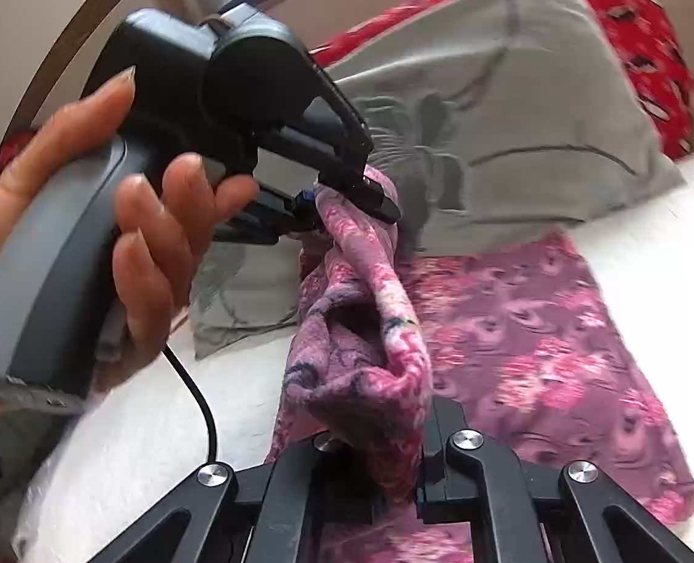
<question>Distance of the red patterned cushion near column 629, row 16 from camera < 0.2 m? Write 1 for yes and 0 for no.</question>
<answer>0</answer>
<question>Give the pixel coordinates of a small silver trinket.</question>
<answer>This photo doesn't show any small silver trinket.</answer>
